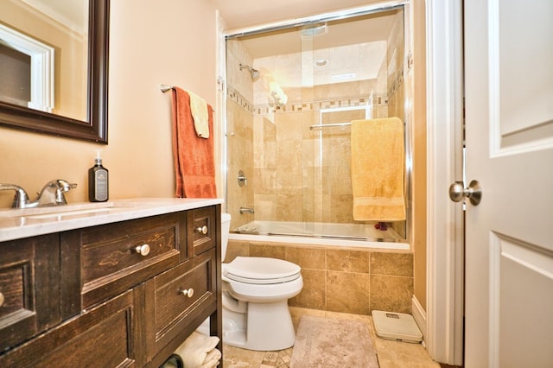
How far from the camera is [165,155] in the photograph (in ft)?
4.21

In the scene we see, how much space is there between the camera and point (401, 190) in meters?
1.77

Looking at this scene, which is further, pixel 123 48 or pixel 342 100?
pixel 342 100

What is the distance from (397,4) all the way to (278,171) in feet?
5.61

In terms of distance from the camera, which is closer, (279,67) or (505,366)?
(505,366)

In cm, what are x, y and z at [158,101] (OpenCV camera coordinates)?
(-63, -44, 124)

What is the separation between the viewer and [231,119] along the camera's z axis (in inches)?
85.7

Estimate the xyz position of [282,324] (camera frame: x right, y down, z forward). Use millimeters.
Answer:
(38, 832, 1373)

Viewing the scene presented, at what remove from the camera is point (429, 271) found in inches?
48.6

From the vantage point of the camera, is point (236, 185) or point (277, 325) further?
point (236, 185)

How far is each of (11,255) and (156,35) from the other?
1272 mm

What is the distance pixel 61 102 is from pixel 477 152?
1367mm

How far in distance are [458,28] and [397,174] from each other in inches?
37.9

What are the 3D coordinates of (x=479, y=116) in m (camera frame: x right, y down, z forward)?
(0.56, -0.19, 0.64)

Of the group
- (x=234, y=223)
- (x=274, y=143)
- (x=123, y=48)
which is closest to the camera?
(x=123, y=48)

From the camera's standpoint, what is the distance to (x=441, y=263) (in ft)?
3.82

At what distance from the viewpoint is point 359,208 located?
1912 mm

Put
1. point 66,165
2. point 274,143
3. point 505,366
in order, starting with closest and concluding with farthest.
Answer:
point 505,366 → point 66,165 → point 274,143

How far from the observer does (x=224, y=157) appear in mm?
2070

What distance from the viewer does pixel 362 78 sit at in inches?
92.1

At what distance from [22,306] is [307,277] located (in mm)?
1623

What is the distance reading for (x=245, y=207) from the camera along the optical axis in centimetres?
240

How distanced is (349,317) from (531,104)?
161 centimetres
